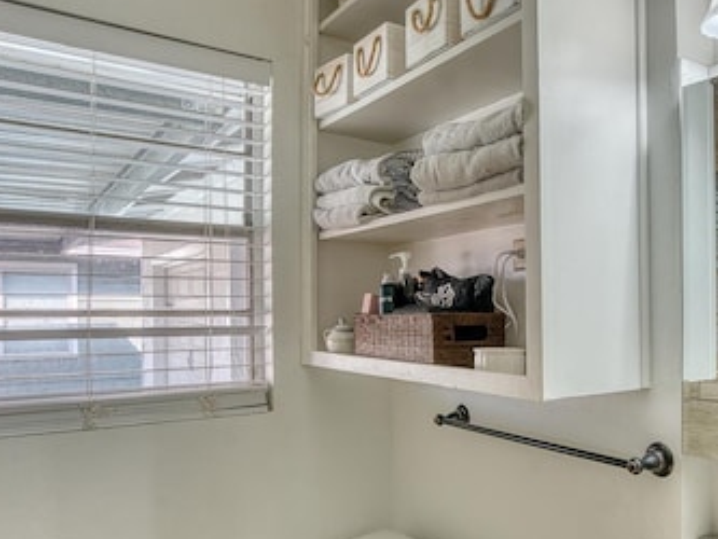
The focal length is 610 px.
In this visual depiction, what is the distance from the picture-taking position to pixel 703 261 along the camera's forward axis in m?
1.05

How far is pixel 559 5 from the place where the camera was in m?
1.01

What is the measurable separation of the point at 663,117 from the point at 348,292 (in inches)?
39.5

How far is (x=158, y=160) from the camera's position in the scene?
168 cm

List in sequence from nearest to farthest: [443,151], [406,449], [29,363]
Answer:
[443,151] → [29,363] → [406,449]

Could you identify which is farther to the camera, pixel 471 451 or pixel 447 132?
pixel 471 451

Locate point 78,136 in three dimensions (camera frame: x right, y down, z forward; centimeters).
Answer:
(-61, -29, 160)

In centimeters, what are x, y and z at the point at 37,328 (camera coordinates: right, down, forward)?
(-68, 14, 152)

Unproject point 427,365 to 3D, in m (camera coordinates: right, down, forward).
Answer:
(0.15, 0.20, 1.24)

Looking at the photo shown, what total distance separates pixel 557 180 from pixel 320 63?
1.03m

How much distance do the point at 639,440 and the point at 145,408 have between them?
3.82ft

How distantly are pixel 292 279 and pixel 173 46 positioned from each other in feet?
2.09

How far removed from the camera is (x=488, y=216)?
1.31 metres

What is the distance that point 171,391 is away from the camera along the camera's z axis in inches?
63.9

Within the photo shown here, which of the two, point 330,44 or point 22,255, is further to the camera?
point 330,44

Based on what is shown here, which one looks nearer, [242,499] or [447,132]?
[447,132]

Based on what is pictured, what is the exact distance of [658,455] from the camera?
1019 millimetres

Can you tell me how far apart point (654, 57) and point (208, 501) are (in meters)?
1.47

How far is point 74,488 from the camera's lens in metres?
1.51

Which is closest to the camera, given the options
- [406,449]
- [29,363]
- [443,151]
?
[443,151]

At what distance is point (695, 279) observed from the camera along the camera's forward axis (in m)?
1.04

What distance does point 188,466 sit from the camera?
1.61 metres

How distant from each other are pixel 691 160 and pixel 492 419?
0.77 meters
